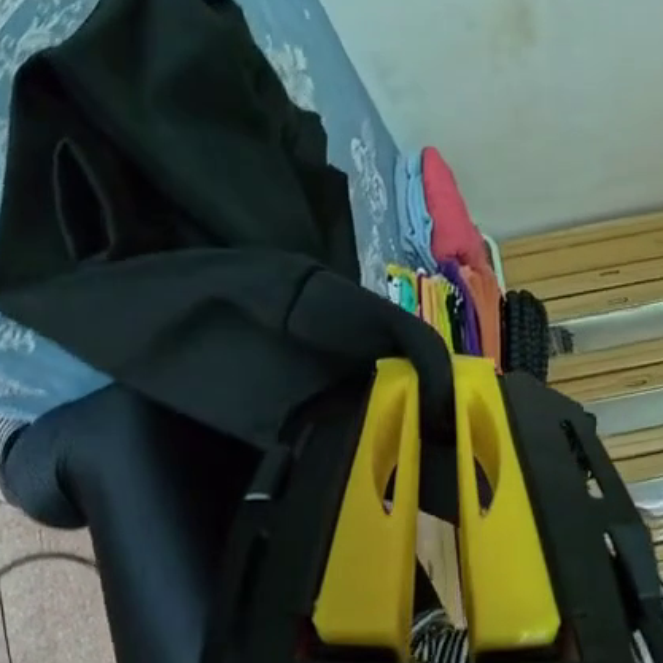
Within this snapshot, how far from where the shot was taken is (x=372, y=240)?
1.108m

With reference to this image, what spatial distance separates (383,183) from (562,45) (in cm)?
70.7

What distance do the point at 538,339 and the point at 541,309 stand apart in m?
0.109

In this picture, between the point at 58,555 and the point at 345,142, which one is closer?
the point at 58,555

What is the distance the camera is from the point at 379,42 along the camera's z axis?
1142mm

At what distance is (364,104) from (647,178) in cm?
133.6

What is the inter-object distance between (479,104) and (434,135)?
0.209 m

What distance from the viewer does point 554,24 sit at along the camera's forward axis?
1014mm

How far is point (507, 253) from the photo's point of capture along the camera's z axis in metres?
2.042

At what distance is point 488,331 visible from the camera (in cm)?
105.5

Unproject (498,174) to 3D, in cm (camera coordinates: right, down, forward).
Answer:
(65.9, -66.3, 168.6)

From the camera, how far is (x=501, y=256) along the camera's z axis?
205.4cm

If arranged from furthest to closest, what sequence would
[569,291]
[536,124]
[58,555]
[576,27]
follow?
[569,291] > [536,124] > [576,27] > [58,555]

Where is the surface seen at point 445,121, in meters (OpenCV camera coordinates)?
(0.370, -0.745, 1.441)

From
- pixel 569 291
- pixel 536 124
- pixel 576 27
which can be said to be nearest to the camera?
pixel 576 27

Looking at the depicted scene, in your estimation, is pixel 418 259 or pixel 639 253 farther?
pixel 639 253

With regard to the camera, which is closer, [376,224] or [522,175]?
[376,224]

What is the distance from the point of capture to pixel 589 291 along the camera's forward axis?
69.90 inches

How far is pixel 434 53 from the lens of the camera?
1.172m

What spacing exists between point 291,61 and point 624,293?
5.486ft

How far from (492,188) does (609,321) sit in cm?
80.2

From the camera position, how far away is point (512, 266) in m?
2.003

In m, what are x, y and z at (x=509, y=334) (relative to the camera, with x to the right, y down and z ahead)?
(0.510, 0.004, 1.211)
